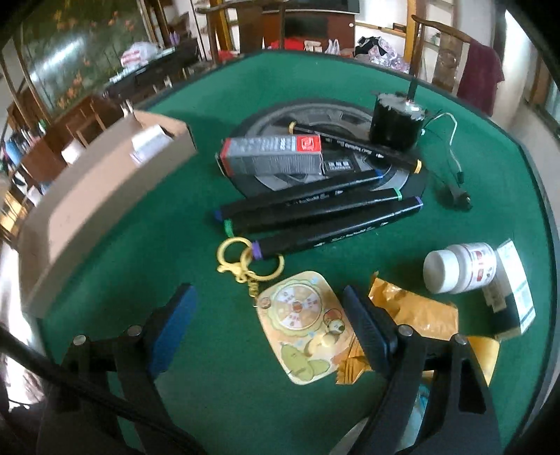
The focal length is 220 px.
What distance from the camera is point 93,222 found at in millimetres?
160

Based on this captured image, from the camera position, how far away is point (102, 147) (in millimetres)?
266

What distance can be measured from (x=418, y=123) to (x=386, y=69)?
0.381m

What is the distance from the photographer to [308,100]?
26.3 cm

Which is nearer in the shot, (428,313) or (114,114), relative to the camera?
(428,313)

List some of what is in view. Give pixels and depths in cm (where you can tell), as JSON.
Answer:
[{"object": "yellow keychain card", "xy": [301, 326], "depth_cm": 11.5}, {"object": "round grey disc", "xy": [280, 115], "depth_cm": 24.5}, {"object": "white bottle", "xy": [459, 268]}, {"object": "yellow wrapper", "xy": [424, 312], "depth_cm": 8.8}]

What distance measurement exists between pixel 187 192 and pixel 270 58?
19.06 inches

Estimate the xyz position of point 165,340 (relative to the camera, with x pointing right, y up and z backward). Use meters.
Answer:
(-0.041, -0.044, -0.071)

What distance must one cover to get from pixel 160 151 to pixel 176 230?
92mm

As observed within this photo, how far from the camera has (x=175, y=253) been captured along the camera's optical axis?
158 mm

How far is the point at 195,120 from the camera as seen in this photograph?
271mm

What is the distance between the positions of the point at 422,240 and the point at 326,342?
106 mm

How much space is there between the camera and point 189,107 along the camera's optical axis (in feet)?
0.994

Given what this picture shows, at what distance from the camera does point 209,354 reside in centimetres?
11.6

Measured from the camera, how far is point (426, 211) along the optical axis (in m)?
0.149

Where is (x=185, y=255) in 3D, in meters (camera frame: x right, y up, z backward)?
(-0.064, -0.019, -0.156)

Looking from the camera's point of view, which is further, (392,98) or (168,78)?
(168,78)

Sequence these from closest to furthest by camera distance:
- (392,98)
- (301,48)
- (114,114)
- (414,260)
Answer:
(414,260)
(392,98)
(301,48)
(114,114)
